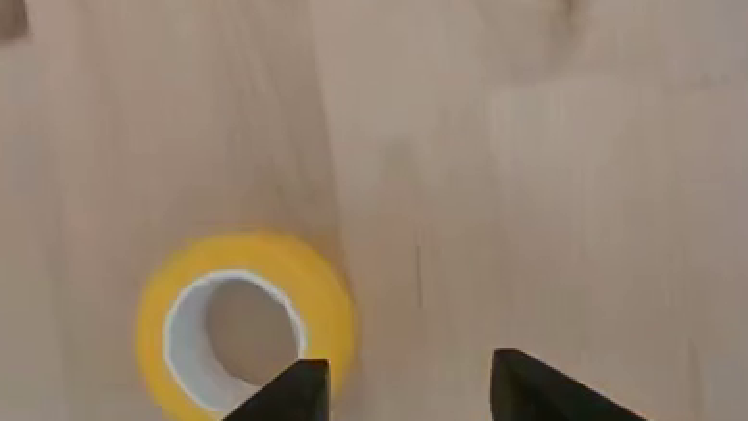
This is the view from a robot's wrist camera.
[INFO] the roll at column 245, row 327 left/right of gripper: left
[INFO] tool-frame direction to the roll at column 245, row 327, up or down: down
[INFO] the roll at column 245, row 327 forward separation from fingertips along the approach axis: 91 mm
